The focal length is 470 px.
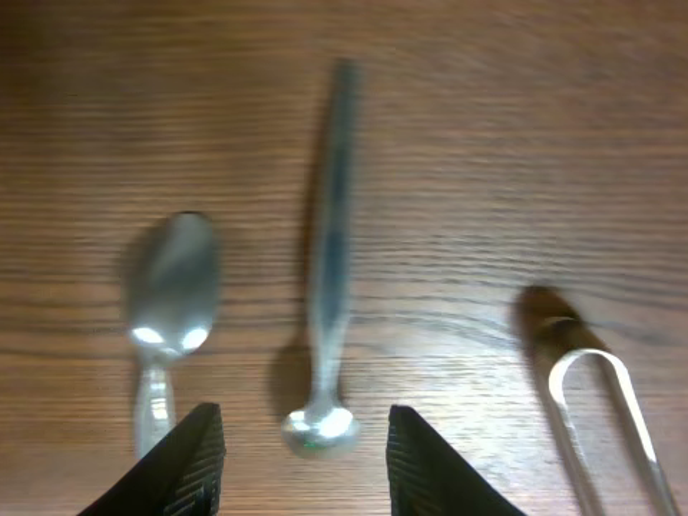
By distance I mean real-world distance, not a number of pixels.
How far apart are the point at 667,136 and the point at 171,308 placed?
0.518 ft

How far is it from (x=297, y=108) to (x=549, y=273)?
0.315ft

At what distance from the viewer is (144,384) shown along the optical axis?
0.519 feet

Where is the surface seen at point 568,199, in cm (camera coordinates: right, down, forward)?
(6.8, -1.8, 14.8)

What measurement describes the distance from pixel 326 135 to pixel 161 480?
0.100 m

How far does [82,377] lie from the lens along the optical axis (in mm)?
155

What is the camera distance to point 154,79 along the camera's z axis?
0.124 m

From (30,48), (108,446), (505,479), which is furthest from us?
(505,479)

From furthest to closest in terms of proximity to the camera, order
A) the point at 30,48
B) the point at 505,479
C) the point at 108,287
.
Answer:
the point at 505,479
the point at 108,287
the point at 30,48

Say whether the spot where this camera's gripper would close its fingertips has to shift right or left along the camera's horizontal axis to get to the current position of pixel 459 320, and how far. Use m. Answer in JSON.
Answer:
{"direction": "right", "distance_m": 0.048}

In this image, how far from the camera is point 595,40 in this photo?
0.435ft

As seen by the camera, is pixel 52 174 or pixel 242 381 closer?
pixel 52 174

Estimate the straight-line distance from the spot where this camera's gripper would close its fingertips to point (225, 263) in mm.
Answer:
67

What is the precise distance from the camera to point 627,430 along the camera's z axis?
0.185 m

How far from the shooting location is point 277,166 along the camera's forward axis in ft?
0.446

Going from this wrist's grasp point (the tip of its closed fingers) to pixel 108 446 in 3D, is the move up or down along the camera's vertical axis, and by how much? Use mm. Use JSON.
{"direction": "down", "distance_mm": 37}

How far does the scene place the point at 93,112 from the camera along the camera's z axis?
125 millimetres

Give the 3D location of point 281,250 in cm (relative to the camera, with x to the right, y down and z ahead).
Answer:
(-2.0, -0.2, 14.5)

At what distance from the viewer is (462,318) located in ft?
0.526

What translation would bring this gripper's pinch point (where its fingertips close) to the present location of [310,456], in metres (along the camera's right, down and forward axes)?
(-0.004, 0.041, 0.081)

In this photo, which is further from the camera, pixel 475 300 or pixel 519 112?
pixel 475 300

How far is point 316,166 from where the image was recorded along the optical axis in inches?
5.39

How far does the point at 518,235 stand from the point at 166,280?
0.112 metres

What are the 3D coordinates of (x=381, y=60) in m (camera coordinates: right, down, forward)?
(0.010, -0.054, 0.128)

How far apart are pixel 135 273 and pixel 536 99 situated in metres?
0.131

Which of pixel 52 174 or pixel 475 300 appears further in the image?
pixel 475 300

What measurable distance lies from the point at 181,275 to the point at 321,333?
50 mm
